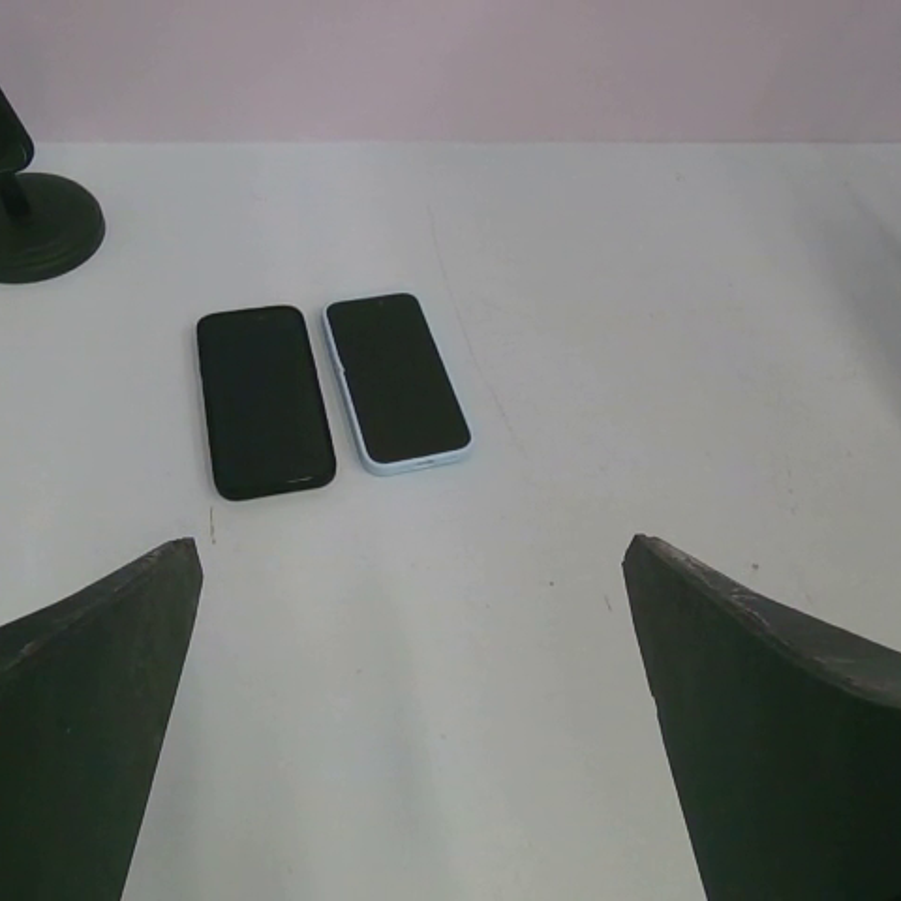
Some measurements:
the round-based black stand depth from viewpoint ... 53.4 cm
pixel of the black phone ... column 267, row 402
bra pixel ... Not in frame
